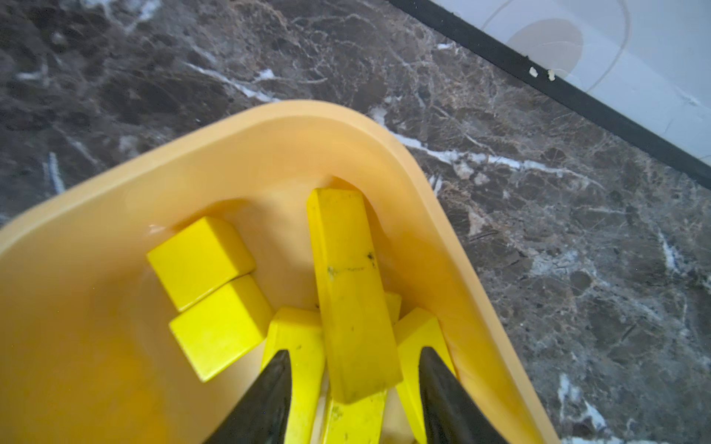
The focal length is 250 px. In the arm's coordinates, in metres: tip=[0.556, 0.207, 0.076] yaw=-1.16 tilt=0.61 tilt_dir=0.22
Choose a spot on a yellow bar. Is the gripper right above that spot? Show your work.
Yellow bar: pixel (352, 287)
Spot straight below the gripper: (353, 354)
Gap right in the image ≈ 0.002 m
Gap up in the image ≈ 0.024 m
Image right, in the arm's axes = (cos(yaw), sin(yaw)) = (cos(-1.16), sin(-1.16)) = (0.399, -0.917)
Image up, in the arm's axes = (-sin(yaw), cos(yaw)) = (0.917, 0.399)
Move = gap right × image right + gap up × image up = 0.002 × (0.399, -0.917) + 0.024 × (0.917, 0.399) = (0.023, 0.008) m
New position = tip + move = (0.556, 0.207) + (0.023, 0.008) = (0.579, 0.215) m
Length of the move = √(0.023² + 0.008²) = 0.024 m
Lined up (within 0.02 m)? 0.024 ≥ 0.02, so no
